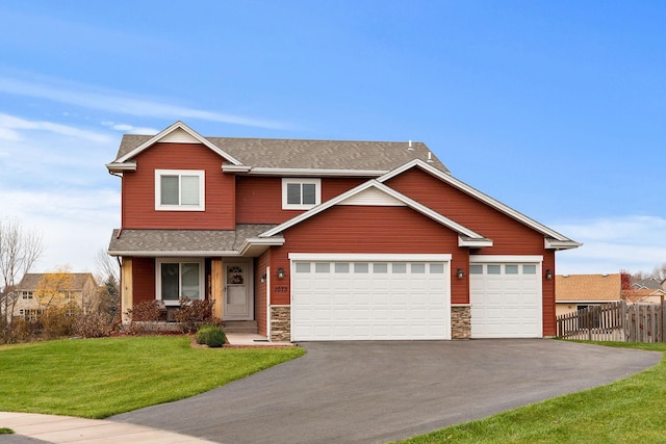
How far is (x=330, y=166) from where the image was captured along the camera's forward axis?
3059cm

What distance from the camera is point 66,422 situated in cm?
1279

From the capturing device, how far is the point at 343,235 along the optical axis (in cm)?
2439

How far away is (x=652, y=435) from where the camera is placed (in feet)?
33.7

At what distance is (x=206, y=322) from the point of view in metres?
27.1

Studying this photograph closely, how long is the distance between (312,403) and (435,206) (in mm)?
15425

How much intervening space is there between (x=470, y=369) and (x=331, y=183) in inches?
555

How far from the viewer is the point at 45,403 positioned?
595 inches

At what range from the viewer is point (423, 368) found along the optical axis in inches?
702

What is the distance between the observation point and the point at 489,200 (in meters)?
27.5

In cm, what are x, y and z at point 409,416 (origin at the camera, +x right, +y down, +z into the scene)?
(116, 294, 1214)

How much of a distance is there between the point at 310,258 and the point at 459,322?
16.7ft

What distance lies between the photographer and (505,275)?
2673 centimetres

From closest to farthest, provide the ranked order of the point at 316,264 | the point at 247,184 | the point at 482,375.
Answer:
the point at 482,375
the point at 316,264
the point at 247,184

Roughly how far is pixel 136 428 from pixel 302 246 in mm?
12618

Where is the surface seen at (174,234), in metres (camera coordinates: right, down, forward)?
(-5.69, 0.45, 28.78)

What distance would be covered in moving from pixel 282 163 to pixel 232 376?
14654 mm

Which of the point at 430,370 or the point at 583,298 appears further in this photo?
the point at 583,298

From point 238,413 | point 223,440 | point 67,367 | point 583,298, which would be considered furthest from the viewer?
point 583,298

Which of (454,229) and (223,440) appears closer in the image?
(223,440)

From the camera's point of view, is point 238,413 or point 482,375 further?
point 482,375

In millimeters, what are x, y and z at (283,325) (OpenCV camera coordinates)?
(-1474, 3104, 23953)

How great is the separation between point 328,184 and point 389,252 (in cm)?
672
